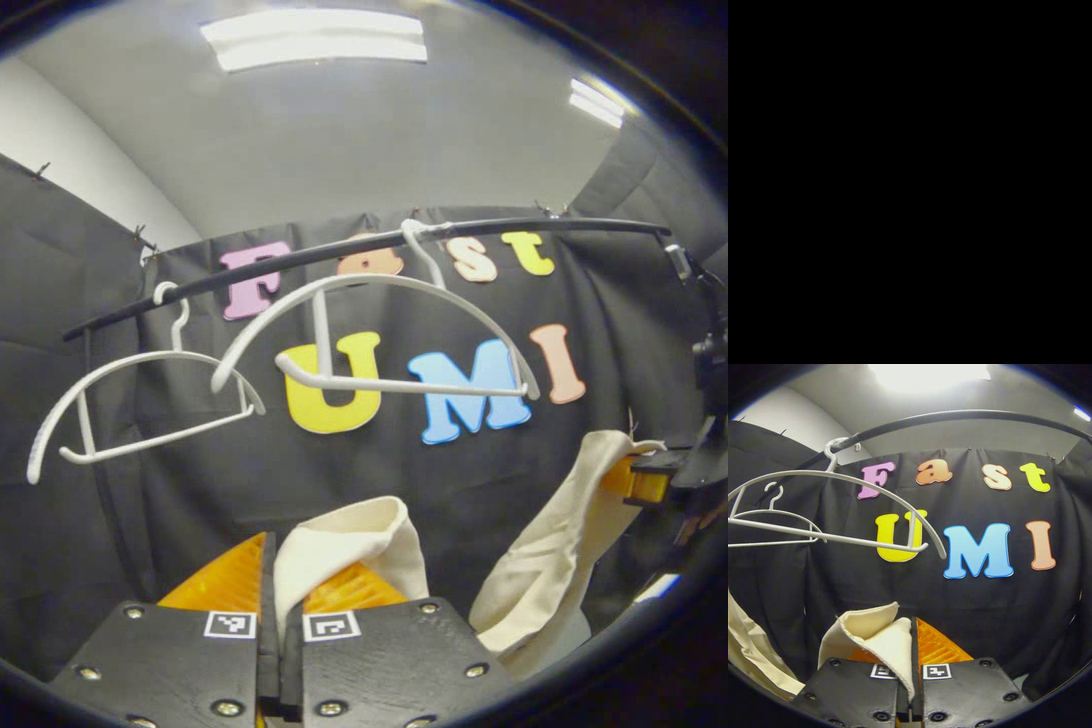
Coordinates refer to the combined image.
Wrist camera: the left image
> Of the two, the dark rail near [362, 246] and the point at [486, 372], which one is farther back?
the point at [486, 372]
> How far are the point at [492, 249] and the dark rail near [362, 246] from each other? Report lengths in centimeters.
95.3 centimeters
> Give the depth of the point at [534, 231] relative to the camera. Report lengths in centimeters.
32.5 centimeters
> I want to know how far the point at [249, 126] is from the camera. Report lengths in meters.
1.486 meters
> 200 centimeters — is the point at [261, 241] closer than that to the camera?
yes
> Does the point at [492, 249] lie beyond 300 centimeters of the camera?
no
